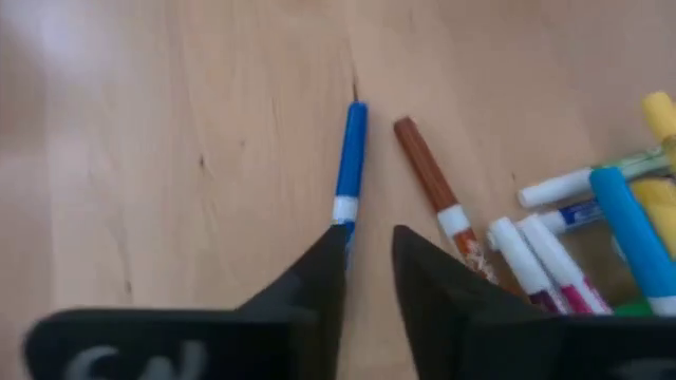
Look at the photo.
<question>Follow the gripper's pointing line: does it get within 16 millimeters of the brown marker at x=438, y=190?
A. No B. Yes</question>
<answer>A.</answer>
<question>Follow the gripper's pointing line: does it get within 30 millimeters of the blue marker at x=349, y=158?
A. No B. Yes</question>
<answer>B.</answer>
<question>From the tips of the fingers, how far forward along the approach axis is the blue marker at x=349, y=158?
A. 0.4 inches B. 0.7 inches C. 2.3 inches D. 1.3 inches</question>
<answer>C.</answer>
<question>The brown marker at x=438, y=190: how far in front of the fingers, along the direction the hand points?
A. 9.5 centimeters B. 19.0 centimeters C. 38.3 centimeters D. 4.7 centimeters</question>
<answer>D.</answer>
